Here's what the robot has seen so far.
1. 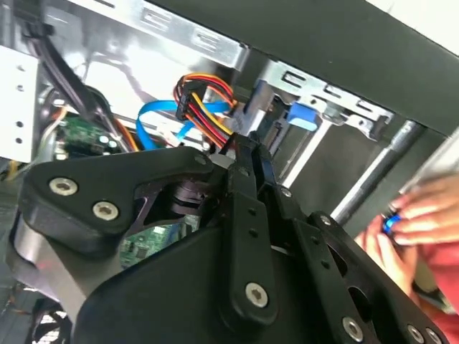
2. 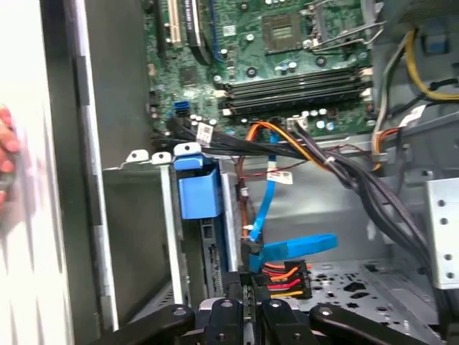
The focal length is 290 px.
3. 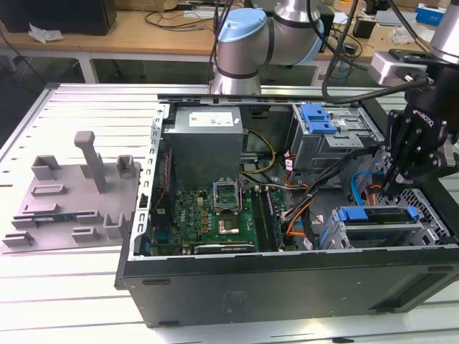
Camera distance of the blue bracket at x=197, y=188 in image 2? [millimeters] 182 millimeters
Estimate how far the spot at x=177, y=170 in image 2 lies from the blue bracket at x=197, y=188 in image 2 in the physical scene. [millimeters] 18 millimeters
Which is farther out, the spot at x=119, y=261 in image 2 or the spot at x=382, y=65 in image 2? the spot at x=382, y=65 in image 2
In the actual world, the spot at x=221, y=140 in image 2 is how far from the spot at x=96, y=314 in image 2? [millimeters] 160 millimeters
